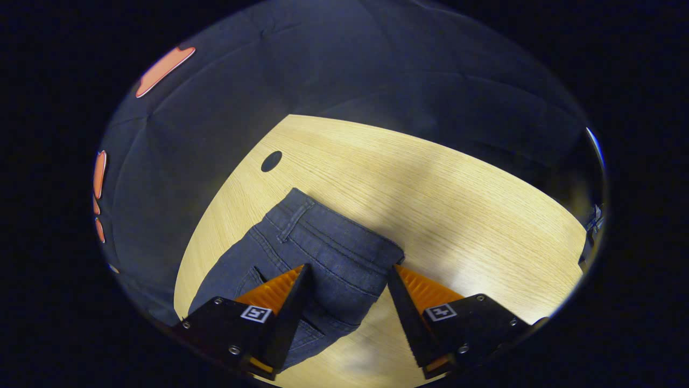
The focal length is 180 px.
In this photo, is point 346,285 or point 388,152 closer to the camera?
point 346,285

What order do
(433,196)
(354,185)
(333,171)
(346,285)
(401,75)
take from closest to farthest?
(346,285), (433,196), (354,185), (333,171), (401,75)

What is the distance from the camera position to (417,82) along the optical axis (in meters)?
0.381

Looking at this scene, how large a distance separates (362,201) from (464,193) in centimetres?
11.9

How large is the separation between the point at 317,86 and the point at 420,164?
0.419 metres

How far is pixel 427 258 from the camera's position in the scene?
14.0 cm

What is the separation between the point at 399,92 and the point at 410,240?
52.5 cm

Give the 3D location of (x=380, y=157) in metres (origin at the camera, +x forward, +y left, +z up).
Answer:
(0.228, -0.049, 0.065)

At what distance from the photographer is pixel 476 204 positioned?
0.142 m

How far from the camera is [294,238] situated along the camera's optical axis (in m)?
0.178

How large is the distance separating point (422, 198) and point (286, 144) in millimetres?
307

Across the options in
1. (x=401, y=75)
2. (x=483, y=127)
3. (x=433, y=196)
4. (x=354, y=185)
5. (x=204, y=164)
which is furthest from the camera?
(x=483, y=127)

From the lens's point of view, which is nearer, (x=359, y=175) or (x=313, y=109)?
(x=359, y=175)

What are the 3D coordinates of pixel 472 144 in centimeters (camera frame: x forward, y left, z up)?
(56.1, -55.1, 26.8)

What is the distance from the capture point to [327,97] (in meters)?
0.439

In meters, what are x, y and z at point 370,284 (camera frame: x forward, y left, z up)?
(0.128, -0.021, -0.082)

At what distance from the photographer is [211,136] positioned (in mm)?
300

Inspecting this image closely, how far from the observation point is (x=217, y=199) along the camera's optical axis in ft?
1.247

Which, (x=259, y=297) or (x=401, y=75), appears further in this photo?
(x=401, y=75)

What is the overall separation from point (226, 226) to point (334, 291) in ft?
0.990

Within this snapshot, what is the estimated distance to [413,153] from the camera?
0.684ft

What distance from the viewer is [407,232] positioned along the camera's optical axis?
0.533ft

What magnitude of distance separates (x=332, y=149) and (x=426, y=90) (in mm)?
427
